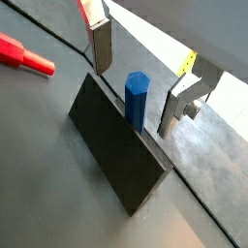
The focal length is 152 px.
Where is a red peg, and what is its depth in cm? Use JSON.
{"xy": [26, 55], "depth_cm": 18.3}
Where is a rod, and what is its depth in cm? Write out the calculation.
Location: (137, 99)
Edges: (125, 100), (145, 103)
Size in the image = √((145 - 125)² + (103 - 100)²) = 20 px
Real size ≈ 1.9 cm
Distance from the camera = focal length × real size / size in the image = 152 × 1.9 / 20 = 14.4 cm
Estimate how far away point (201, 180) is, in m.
0.334
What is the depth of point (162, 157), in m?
0.211
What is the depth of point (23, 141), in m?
0.118
